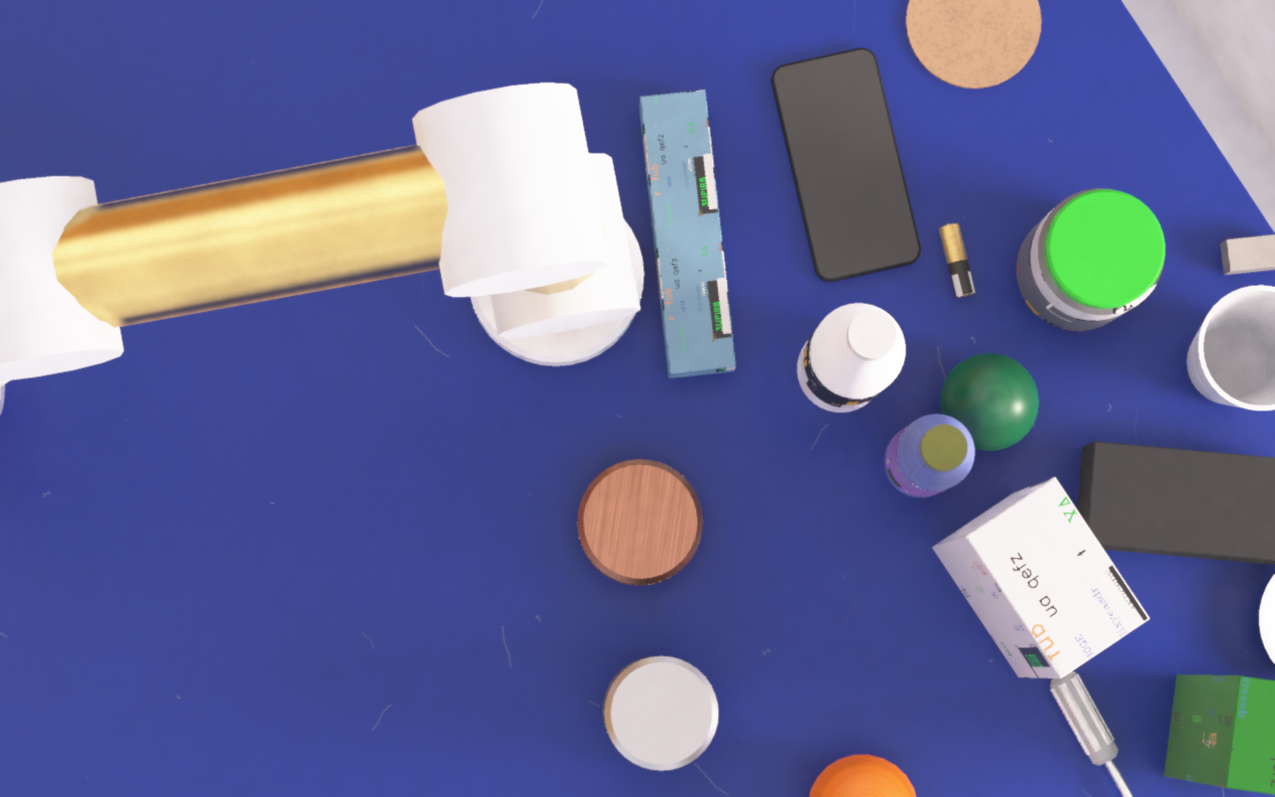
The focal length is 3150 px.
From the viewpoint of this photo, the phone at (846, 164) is 2.2 metres away.
